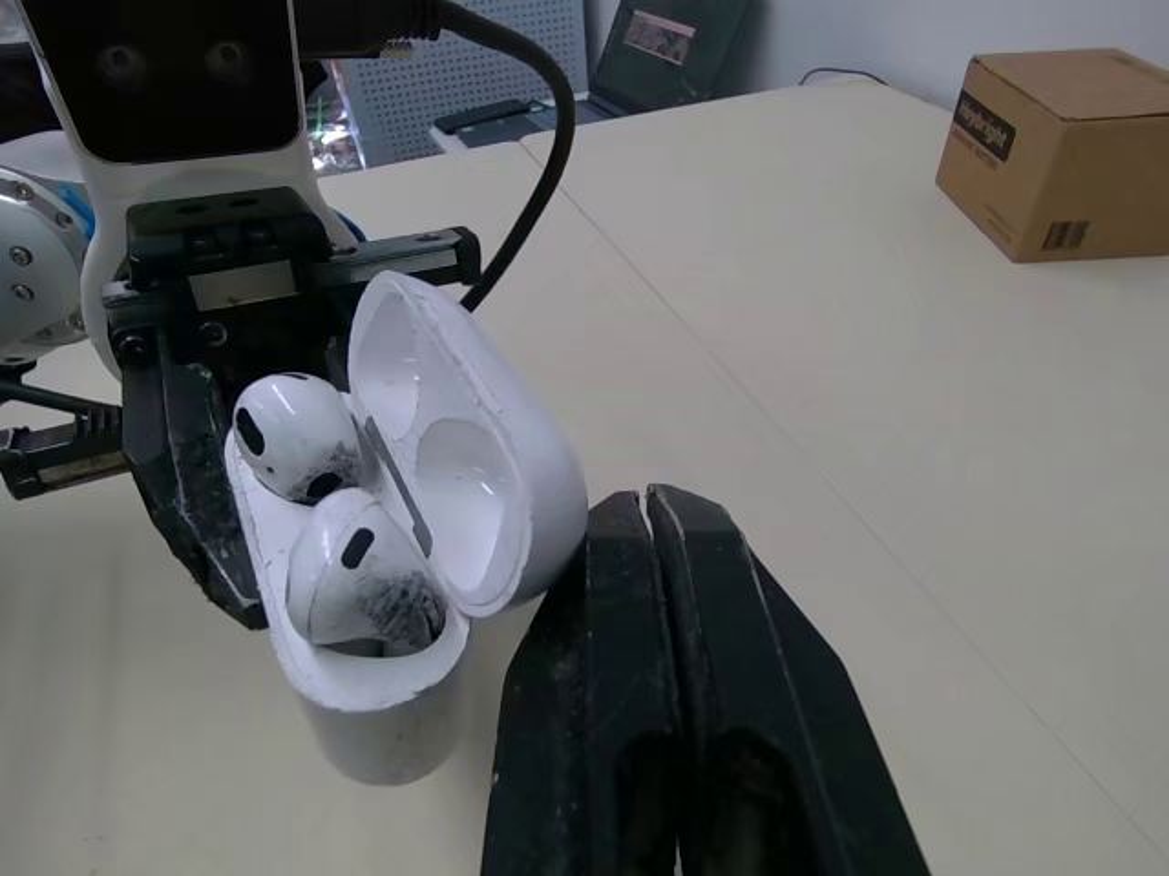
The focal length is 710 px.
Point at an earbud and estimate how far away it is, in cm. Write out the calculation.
Pixel: (294, 424)
Endpoints: (245, 460), (349, 412)
Apparent span = sqrt((349 - 245)^2 + (460 - 412)^2) = 115 px
True span ≈ 1.4 cm
Distance from the camera = focal length * true span / apparent span = 710 * 1.4 / 115 = 8.6 cm
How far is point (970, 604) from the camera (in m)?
0.274
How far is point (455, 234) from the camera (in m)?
0.174
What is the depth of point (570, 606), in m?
0.069
